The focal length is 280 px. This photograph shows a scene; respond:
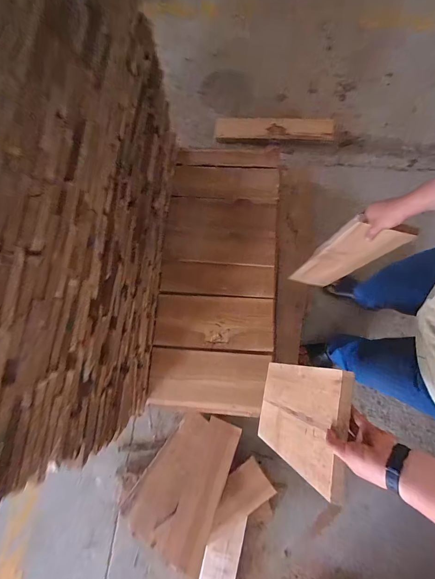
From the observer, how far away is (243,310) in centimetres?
116.7

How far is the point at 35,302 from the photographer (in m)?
0.475

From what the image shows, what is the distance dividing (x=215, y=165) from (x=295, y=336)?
34.69 inches

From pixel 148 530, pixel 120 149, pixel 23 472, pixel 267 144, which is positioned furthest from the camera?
pixel 267 144

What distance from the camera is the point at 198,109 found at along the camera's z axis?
1602 mm

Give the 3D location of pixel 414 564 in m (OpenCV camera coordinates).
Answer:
(0.749, 1.044, 1.114)

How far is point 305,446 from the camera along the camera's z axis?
0.621m

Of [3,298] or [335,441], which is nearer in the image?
[3,298]

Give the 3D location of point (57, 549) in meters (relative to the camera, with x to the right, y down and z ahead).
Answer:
(-0.856, 1.392, 1.570)

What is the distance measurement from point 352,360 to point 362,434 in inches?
18.65

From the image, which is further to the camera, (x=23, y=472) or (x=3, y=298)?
(x=23, y=472)

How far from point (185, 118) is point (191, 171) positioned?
584 mm

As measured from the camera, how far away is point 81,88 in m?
0.532

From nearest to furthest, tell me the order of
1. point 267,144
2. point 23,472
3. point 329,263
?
point 23,472, point 329,263, point 267,144

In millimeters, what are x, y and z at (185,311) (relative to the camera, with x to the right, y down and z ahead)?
(-135, 90, 1180)

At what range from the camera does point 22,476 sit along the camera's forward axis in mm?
479

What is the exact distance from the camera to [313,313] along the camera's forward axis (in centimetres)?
134.4

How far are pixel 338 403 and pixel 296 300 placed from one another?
84.2 cm

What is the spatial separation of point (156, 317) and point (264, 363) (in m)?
0.465

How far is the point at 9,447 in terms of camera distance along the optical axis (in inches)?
17.51

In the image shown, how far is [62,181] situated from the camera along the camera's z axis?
0.512 metres

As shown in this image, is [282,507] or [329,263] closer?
[329,263]

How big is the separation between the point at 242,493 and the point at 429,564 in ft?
2.438
